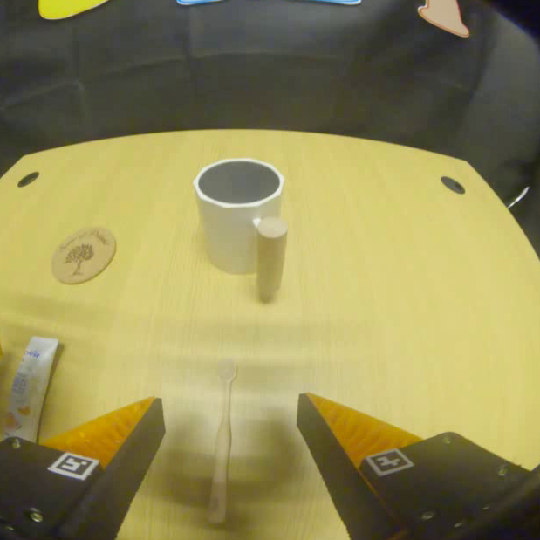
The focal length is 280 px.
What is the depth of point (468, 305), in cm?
24.7
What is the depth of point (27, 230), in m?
0.345
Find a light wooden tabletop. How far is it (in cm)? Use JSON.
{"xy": [415, 317], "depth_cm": 24.8}
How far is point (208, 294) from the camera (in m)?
0.277
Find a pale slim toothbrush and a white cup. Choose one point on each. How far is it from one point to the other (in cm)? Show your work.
Pale slim toothbrush: at (222, 443), depth: about 18.7 cm
White cup: at (239, 215), depth: about 22.4 cm
Difference across the image: about 21.0 cm
Depth difference = 22.4 - 18.7 = 3.7 cm
Distance = sqrt(difference across the image^2 + depth difference^2) = sqrt(21.0^2 + 3.7^2) = 21.3 cm
